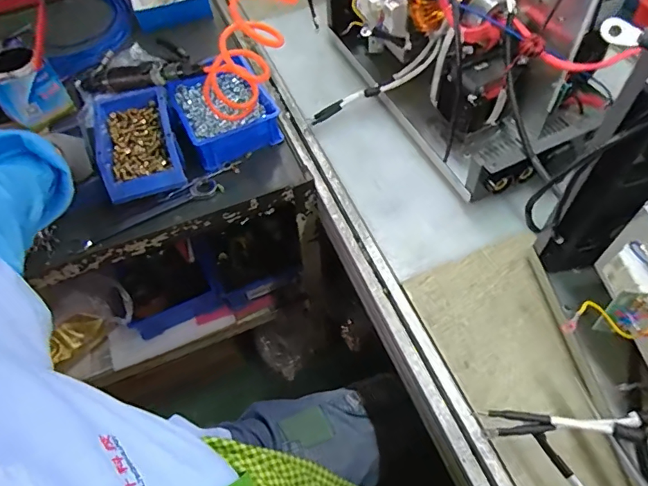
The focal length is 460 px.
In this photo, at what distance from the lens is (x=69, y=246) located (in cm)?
68.9

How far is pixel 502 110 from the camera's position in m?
0.72

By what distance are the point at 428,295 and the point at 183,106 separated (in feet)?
1.75

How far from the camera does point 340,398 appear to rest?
0.73m

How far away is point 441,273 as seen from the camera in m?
0.64

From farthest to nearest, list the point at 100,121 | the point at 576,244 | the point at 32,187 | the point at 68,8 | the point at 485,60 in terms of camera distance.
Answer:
the point at 68,8 > the point at 100,121 > the point at 485,60 > the point at 576,244 > the point at 32,187

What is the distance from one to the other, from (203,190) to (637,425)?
62.7 cm

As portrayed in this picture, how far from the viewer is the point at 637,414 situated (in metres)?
0.46

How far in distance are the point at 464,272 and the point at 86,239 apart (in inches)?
22.05

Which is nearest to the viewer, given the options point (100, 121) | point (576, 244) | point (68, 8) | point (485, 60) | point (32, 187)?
point (32, 187)

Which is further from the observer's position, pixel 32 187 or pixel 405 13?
pixel 405 13

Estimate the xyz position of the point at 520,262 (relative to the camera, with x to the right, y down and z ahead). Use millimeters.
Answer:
(275, 27, 639)

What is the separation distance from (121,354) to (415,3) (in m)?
0.94

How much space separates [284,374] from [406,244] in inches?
31.72

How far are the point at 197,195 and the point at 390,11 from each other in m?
0.43

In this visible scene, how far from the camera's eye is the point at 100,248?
67.8cm

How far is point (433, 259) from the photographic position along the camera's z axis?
25.96 inches

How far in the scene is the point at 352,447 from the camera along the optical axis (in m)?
0.67

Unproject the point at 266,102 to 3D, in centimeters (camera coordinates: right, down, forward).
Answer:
(-9.8, -23.9, 77.9)

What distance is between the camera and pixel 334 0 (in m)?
0.88

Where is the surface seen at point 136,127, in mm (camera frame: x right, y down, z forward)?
(-313, -194, 765)

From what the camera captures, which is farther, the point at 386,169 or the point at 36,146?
the point at 386,169

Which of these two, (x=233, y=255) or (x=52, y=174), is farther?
(x=233, y=255)
